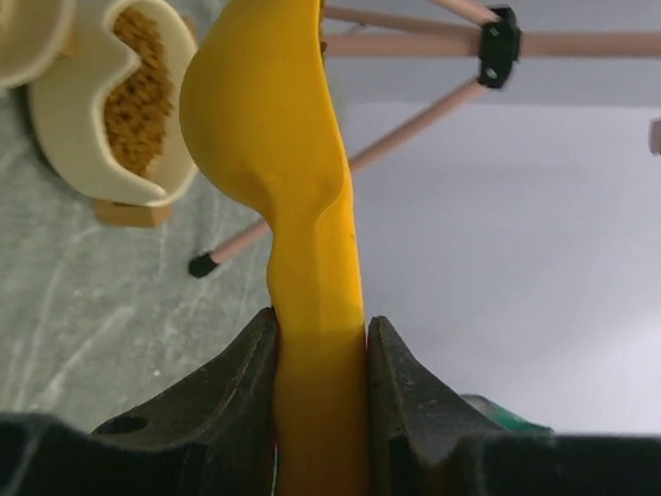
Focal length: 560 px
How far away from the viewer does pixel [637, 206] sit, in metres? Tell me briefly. Looking through the camera, pixel [637, 206] is about 0.977 m away.
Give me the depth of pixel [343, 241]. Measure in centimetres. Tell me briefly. Pixel [343, 241] sits 13.8 cm from the camera.
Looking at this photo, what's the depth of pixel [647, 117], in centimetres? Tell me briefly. The distance from the camera to pixel [647, 117] is 98.2 cm.
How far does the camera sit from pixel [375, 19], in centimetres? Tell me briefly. Pixel [375, 19] appears at a camera distance of 53.7 cm.
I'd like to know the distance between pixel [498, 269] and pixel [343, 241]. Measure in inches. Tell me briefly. Taking depth into account, pixel [498, 269] and pixel [343, 241] are 36.9 in apart.
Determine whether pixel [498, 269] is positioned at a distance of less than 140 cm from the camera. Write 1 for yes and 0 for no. 1
